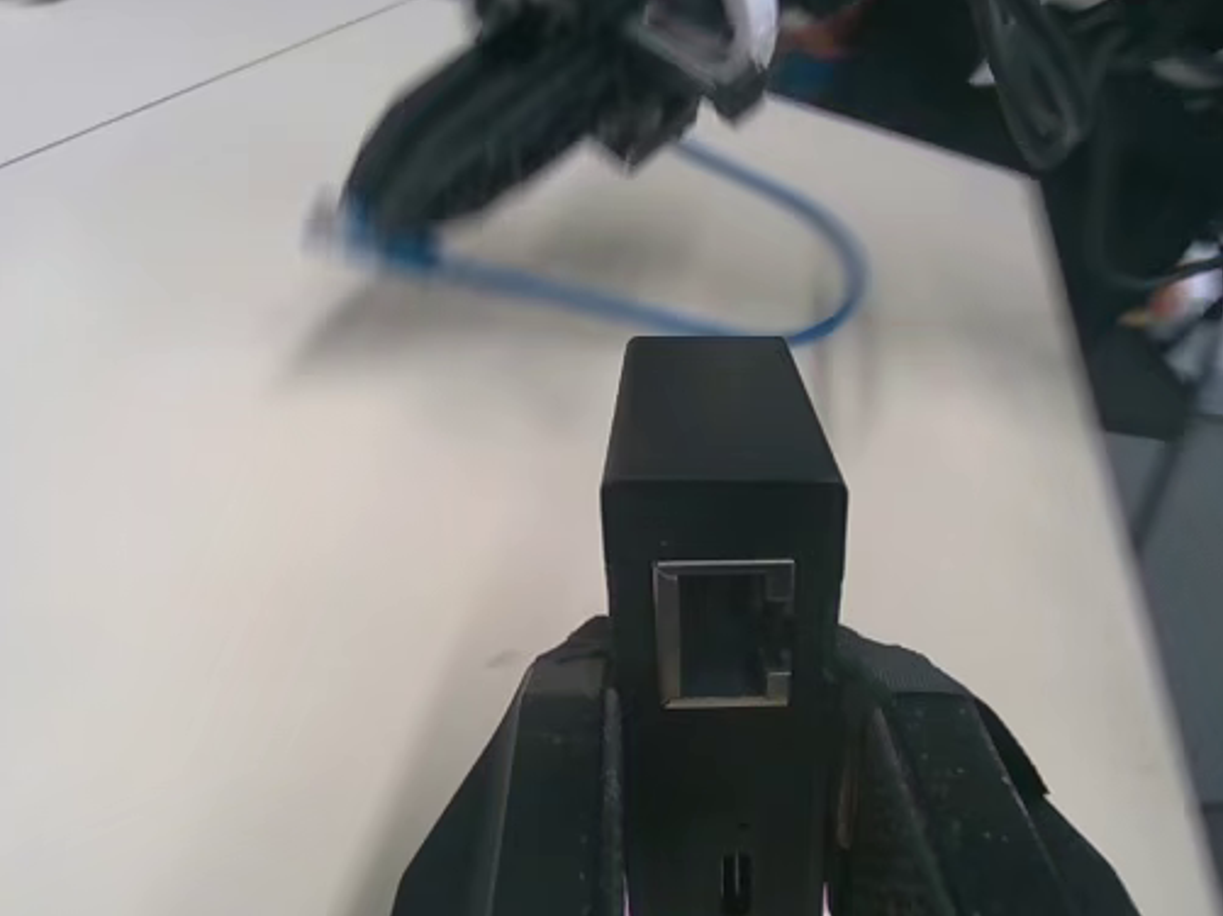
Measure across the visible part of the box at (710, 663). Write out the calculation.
Physical size ≈ 1.8 cm
Opposite edges: (612, 663), (831, 663)
Apparent size = 831 - 612 = 219 px
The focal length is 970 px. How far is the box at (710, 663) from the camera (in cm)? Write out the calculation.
Distance from the camera = focal length * physical size / apparent size = 970 * 1.8 / 219 = 8.0 cm
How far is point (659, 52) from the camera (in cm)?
22.8
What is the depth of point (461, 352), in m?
0.290
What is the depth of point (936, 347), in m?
0.363
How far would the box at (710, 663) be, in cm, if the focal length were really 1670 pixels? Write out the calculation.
Distance from the camera = focal length * physical size / apparent size = 1670 * 1.8 / 219 = 13.7 cm
